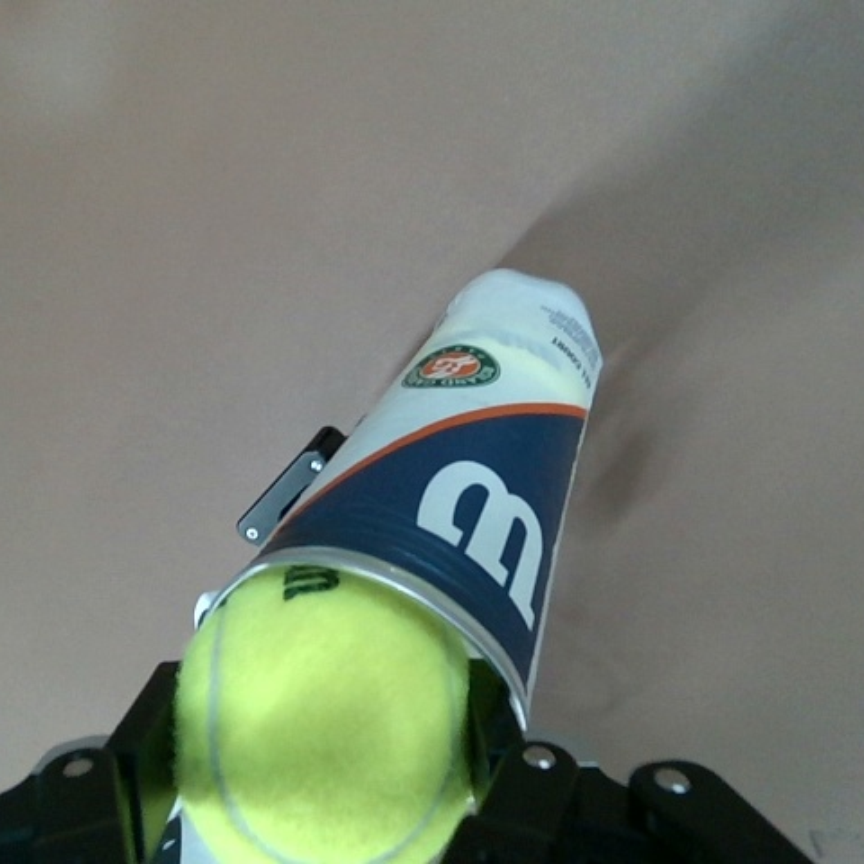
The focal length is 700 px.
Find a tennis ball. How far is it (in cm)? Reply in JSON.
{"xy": [323, 688], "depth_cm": 12.4}
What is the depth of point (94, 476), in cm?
49.1
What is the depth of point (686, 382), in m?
0.319
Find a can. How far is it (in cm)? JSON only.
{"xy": [438, 503], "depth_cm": 15.5}
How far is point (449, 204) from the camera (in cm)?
33.0
